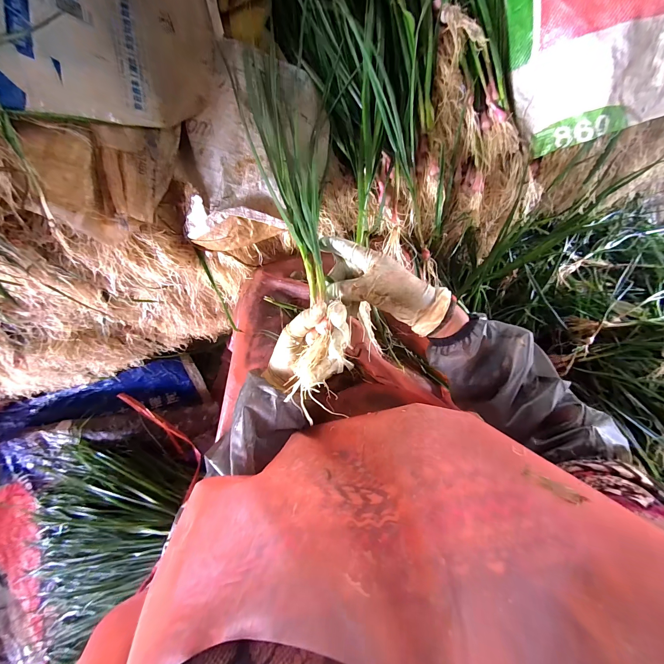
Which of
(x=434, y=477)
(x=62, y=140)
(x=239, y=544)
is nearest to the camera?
(x=239, y=544)

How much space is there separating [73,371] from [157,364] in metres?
0.172

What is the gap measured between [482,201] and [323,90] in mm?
284

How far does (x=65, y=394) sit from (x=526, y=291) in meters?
1.173

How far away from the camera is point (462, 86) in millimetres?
408

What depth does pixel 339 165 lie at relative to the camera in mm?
449

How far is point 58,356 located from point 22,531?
22.39 inches

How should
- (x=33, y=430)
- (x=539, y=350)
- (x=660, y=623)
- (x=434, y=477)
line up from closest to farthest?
1. (x=660, y=623)
2. (x=434, y=477)
3. (x=539, y=350)
4. (x=33, y=430)

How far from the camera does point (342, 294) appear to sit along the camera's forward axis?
319 millimetres

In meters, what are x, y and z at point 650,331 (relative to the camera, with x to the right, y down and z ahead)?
(0.571, 0.000, 0.528)

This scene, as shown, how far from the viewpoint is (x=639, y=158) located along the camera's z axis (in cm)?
50.4

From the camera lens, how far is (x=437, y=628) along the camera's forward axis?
135 millimetres

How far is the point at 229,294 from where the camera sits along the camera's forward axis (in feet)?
1.694

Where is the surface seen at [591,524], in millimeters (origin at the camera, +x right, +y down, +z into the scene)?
(146, 108, 166)

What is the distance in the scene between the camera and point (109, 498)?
64.0 cm

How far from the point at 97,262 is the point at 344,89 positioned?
43.3cm

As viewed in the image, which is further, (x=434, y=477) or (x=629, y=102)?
(x=629, y=102)

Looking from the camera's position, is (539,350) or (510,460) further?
(539,350)

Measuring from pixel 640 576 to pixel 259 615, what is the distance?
185mm

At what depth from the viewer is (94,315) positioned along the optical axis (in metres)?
0.508

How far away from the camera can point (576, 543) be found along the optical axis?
0.160 meters

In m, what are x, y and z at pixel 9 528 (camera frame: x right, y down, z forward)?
(-0.821, 0.500, 0.749)

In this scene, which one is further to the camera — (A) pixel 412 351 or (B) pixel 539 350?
(A) pixel 412 351
